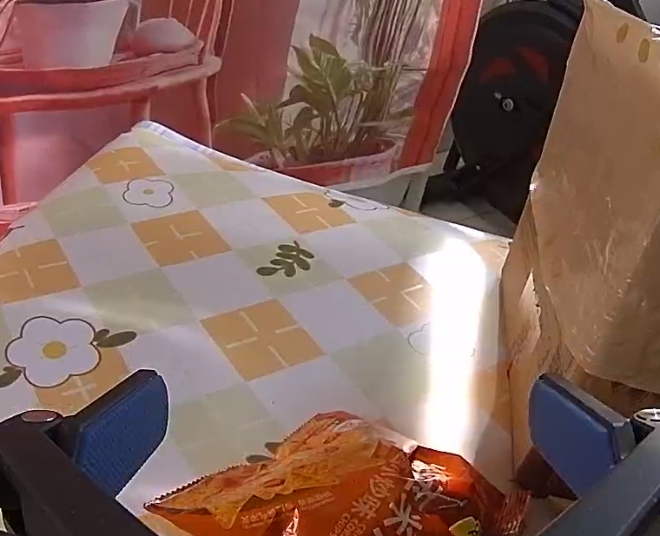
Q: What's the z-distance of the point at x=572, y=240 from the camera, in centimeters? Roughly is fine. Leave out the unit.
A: 30
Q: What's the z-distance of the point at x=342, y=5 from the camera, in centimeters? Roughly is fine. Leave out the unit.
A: 88
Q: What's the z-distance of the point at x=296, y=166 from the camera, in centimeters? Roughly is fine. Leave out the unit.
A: 102
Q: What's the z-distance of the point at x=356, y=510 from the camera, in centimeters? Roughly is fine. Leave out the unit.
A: 23
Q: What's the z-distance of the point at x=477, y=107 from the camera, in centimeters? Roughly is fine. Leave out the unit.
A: 138
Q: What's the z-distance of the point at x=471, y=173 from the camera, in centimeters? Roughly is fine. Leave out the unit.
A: 143
